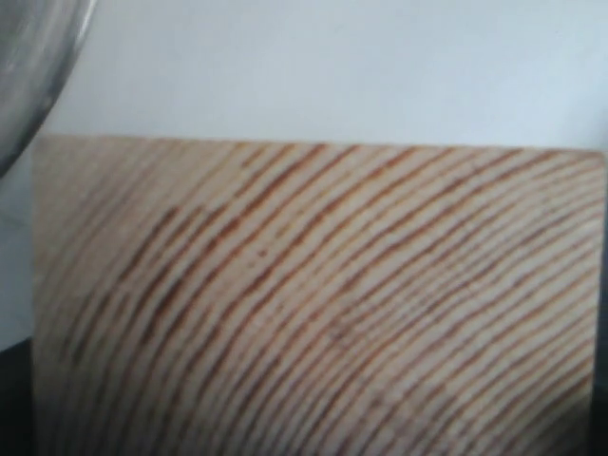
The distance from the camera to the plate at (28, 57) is 13.6 centimetres.
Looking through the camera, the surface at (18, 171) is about 14.2 centimetres away.
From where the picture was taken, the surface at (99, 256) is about 6.7 centimetres away.
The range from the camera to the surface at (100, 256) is 6.7 centimetres.
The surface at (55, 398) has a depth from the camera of 6.7 centimetres.
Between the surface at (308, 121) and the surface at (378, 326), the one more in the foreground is the surface at (378, 326).
